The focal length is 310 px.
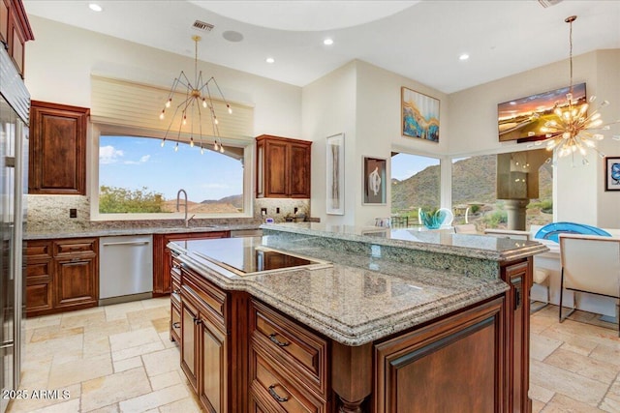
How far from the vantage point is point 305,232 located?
2.47 metres

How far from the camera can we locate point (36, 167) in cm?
360

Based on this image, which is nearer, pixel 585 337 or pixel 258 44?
pixel 585 337

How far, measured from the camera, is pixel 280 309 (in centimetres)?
114

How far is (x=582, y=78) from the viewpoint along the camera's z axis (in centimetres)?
475

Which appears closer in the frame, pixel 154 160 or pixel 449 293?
pixel 449 293

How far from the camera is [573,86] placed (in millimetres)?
4801

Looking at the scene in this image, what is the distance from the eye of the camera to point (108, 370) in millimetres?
2418

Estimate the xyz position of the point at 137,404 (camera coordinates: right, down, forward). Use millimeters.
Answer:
(-1122, 1289, 2018)

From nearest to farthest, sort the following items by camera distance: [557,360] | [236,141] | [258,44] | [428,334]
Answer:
[428,334] < [557,360] < [258,44] < [236,141]

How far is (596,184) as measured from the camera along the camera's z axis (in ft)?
15.1

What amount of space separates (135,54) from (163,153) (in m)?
1.41

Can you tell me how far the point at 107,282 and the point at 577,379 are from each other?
4774 mm

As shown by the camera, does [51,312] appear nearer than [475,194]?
Yes

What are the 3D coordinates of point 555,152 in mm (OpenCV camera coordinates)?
(3995, -883, 5059)

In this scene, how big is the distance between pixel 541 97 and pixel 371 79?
2.85 metres

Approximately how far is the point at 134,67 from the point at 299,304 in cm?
474

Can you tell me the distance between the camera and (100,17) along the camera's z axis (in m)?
3.82

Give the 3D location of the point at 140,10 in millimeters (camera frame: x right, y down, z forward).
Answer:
(-1987, -2311, 3654)

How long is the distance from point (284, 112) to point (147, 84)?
2298 mm

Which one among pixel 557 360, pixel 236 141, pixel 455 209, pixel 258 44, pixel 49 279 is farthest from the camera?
pixel 455 209

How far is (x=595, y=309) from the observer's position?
3566 mm

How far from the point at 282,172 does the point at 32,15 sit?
12.2ft
